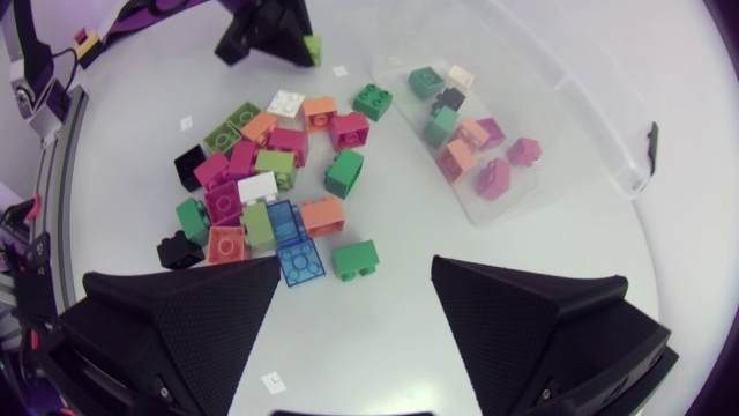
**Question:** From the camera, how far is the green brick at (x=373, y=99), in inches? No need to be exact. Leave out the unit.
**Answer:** 10

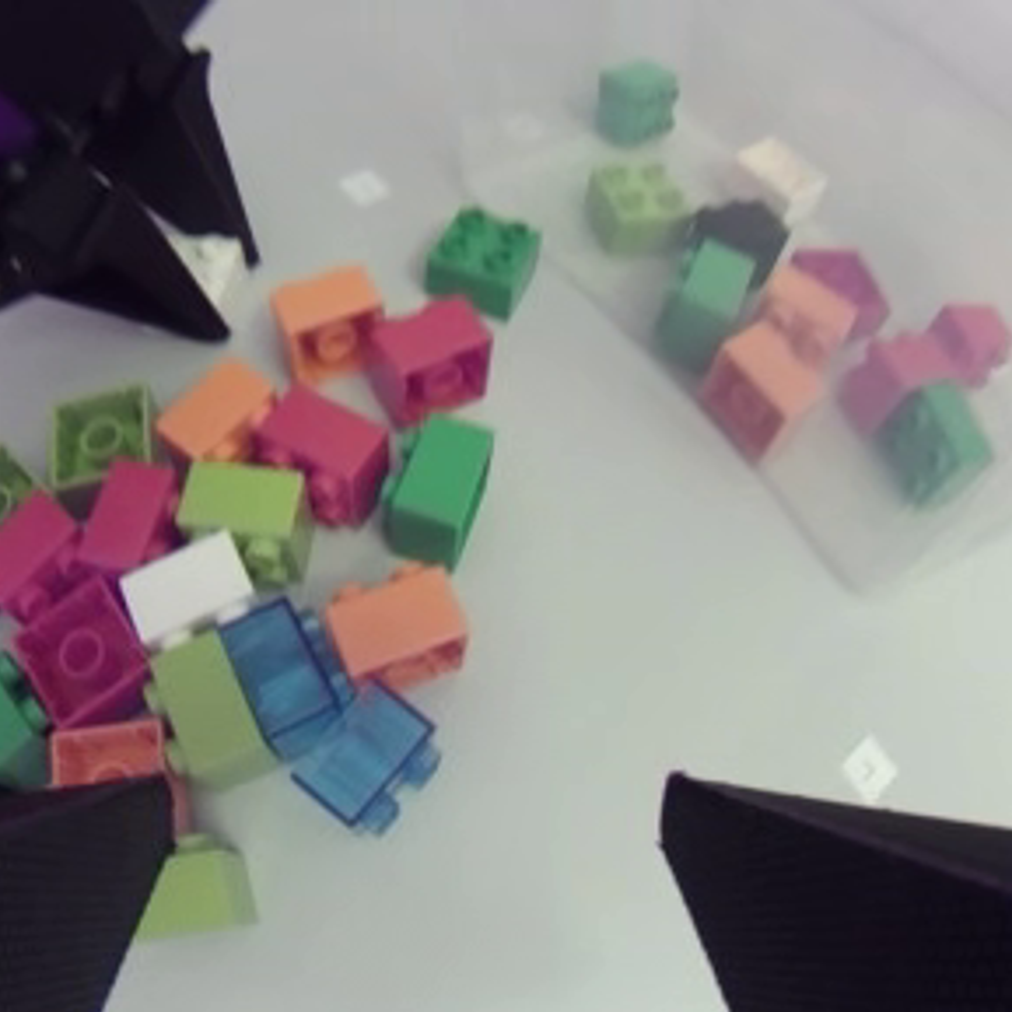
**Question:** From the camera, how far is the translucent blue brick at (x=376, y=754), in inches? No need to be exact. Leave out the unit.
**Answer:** 7

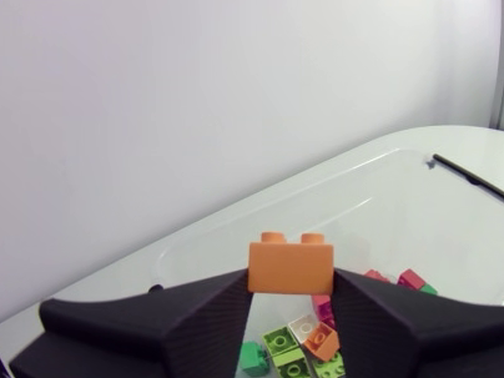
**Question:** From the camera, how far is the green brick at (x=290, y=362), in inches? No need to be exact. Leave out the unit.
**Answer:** 10

